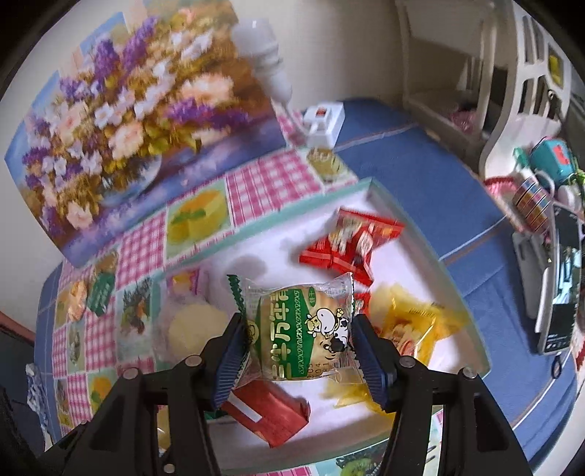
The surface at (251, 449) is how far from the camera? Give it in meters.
0.152 m.
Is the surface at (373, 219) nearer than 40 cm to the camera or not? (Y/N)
Y.
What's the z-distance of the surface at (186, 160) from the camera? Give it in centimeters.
31.5 cm.
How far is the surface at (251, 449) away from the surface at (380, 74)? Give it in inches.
26.0 in.
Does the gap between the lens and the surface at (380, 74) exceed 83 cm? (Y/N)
N.
